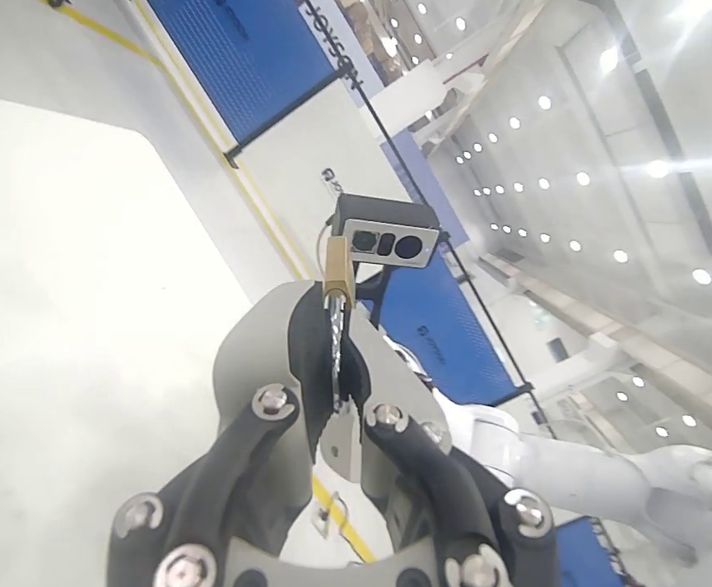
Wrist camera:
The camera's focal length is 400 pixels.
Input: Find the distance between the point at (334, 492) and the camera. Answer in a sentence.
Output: The point at (334, 492) sits about 1.95 m away.
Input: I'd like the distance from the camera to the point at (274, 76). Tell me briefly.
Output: Looks like 2.96 m.
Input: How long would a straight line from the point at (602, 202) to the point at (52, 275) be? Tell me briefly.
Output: Close to 6.07 m.
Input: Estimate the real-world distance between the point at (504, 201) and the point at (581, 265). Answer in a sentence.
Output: My estimate is 1.62 m.
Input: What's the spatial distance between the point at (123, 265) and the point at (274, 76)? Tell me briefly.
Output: 2.96 m or so.
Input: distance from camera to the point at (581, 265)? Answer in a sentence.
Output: It's about 6.27 m away.
